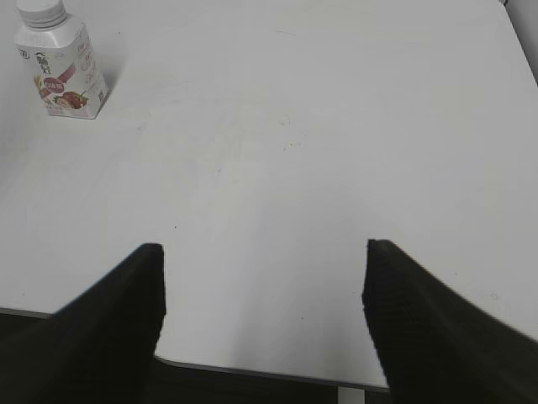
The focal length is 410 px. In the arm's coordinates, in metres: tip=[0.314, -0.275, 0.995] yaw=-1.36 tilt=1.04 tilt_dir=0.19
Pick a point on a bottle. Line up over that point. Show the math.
Bottle: at (61, 68)
Going straight down, the gripper lands at: (252, 390)
Gap right in the image ≈ -0.168 m
Gap up in the image ≈ 0.246 m
Image right, in the arm's axes = (cos(yaw), sin(yaw)) = (cos(-1.36), sin(-1.36)) = (0.209, -0.978)
Image up, in the arm's axes = (-sin(yaw), cos(yaw)) = (0.978, 0.209)
Move = gap right * image right + gap up * image up = -0.168 * (0.209, -0.978) + 0.246 * (0.978, 0.209) = (0.205, 0.216) m
Target = tip + move = (0.314, -0.275) + (0.205, 0.216) = (0.519, -0.059) m
Distance to move = sqrt(0.205^2 + 0.216^2) = 0.298 m
Already lined up (within 0.02 m)? 0.298 >= 0.02, so no
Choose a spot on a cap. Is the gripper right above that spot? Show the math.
Cap: at (41, 13)
Going straight down, the gripper lands at: (252, 390)
Gap right in the image ≈ -0.170 m
Gap up in the image ≈ 0.255 m
Image right, in the arm's axes = (cos(yaw), sin(yaw)) = (cos(-1.36), sin(-1.36)) = (0.209, -0.978)
Image up, in the arm's axes = (-sin(yaw), cos(yaw)) = (0.978, 0.209)
Move = gap right * image right + gap up * image up = -0.170 * (0.209, -0.978) + 0.255 * (0.978, 0.209) = (0.214, 0.220) m
Target = tip + move = (0.314, -0.275) + (0.214, 0.220) = (0.528, -0.055) m
Distance to move = sqrt(0.214^2 + 0.220^2) = 0.307 m
Lined up (within 0.02 m)? 0.307 >= 0.02, so no
